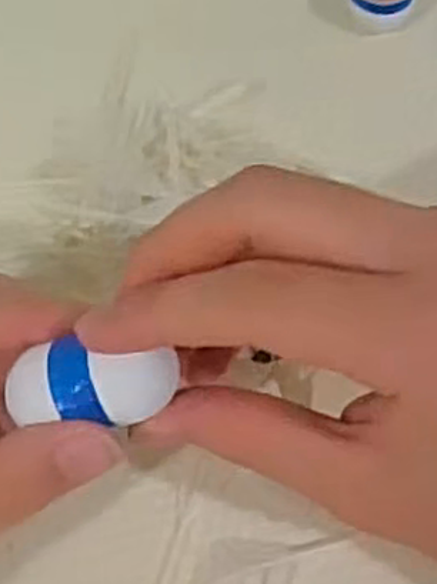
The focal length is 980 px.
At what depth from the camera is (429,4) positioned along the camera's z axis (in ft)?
1.363

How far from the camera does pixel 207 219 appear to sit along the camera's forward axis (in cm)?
23.0

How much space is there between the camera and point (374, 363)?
213mm

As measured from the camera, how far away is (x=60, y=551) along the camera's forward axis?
331 millimetres

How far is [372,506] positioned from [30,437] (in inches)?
3.40

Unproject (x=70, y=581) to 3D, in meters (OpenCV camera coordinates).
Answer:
(-0.050, 0.097, 0.327)

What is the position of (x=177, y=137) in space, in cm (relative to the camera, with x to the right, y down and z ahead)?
(-1.6, -6.0, 37.8)

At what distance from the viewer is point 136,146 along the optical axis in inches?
14.94

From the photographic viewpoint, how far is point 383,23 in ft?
1.302

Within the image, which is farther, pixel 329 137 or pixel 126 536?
pixel 329 137

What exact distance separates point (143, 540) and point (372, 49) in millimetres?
219

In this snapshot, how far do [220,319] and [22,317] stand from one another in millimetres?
61

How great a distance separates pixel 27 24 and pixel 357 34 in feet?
0.538

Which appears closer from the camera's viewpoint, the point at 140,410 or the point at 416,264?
the point at 416,264

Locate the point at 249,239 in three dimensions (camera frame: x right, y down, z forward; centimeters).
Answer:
(0.7, -1.2, 22.4)

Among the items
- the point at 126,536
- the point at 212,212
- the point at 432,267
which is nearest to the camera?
the point at 432,267

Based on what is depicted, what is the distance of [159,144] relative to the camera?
0.377 meters

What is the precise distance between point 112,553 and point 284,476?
10.9 centimetres

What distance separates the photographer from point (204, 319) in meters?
0.226

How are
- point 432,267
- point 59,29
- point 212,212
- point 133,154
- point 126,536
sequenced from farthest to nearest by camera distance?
point 59,29, point 133,154, point 126,536, point 212,212, point 432,267

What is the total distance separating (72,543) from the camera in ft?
1.088

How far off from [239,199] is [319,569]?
15.6cm

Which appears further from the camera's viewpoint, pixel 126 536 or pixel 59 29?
pixel 59 29
